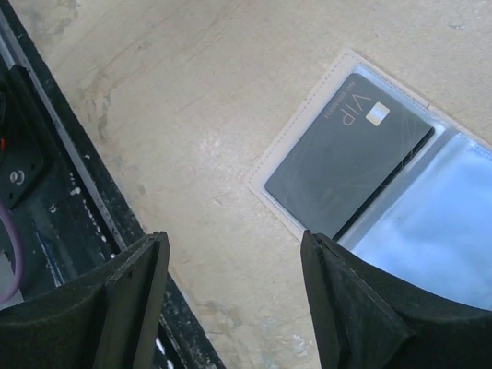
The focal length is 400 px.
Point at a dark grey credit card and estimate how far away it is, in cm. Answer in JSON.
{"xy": [367, 134], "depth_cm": 21.6}
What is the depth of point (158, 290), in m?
0.131
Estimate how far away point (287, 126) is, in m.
0.249
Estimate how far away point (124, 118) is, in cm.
32.7
